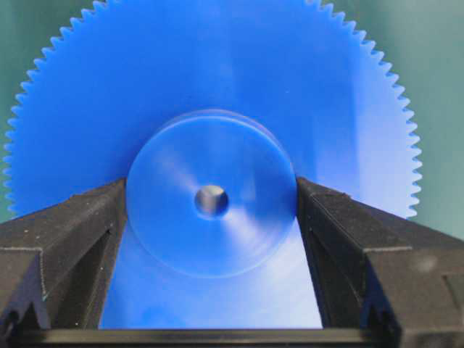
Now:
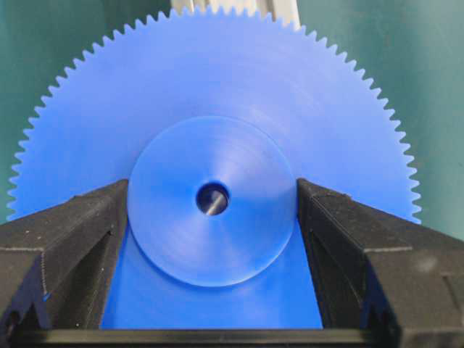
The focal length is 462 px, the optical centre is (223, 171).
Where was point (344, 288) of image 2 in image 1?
on the gripper
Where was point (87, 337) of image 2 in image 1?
on the gripper
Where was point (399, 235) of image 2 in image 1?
on the gripper
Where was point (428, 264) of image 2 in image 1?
on the gripper
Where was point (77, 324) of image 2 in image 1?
on the gripper
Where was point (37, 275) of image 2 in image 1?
on the gripper
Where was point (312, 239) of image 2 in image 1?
on the gripper
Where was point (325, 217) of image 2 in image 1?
on the gripper
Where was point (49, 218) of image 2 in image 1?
on the gripper
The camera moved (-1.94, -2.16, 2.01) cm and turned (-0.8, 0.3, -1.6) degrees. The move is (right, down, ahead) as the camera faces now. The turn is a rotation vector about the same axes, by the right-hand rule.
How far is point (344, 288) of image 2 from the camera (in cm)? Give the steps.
In image 1: it moves with the camera, so can't triangulate
Depth ≈ 12.9 cm
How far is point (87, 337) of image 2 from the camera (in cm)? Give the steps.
In image 1: it moves with the camera, so can't triangulate
Depth ≈ 8.3 cm
